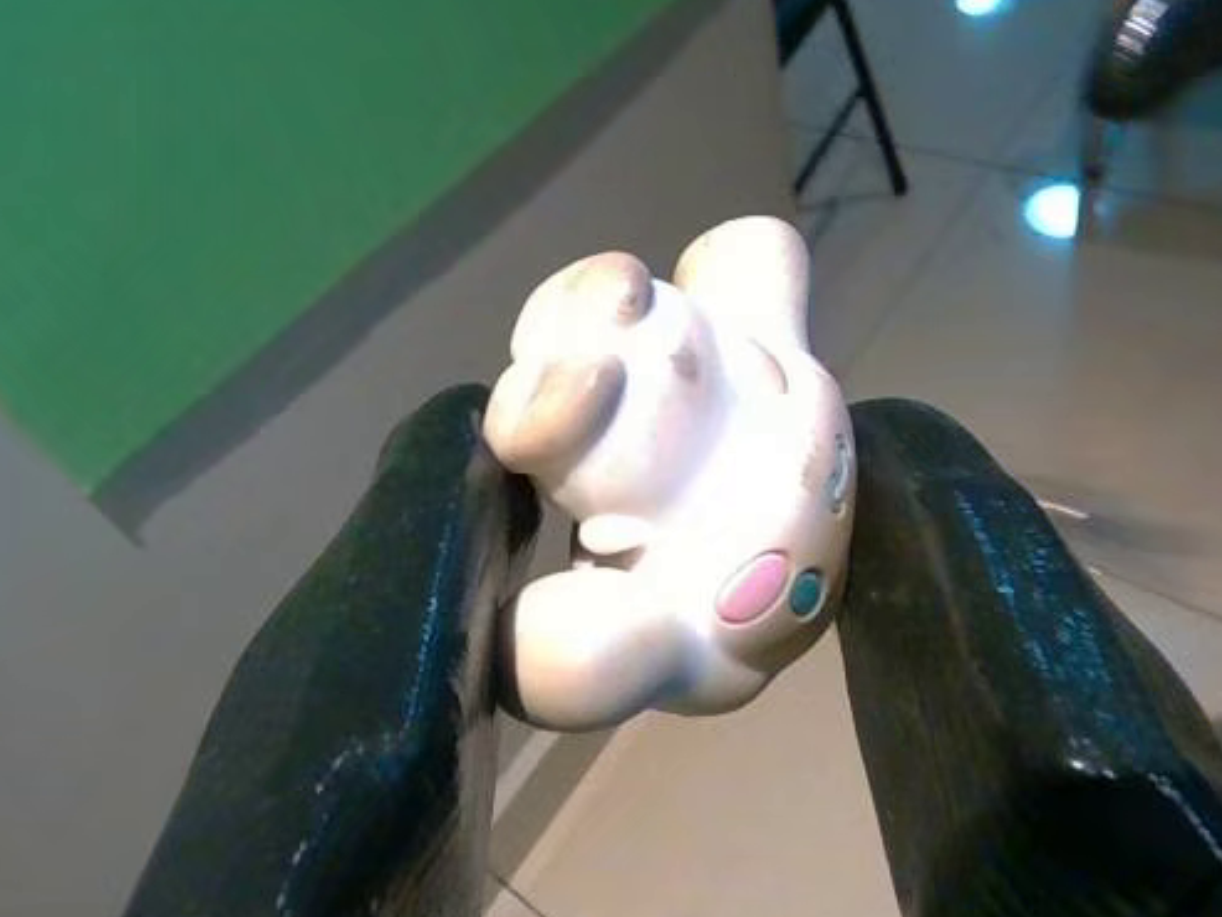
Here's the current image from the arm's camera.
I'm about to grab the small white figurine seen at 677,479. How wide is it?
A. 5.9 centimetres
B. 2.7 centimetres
B
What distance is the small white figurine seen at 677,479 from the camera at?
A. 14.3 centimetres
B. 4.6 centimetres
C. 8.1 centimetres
C
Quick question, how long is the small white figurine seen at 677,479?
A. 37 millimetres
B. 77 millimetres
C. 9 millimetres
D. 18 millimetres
A
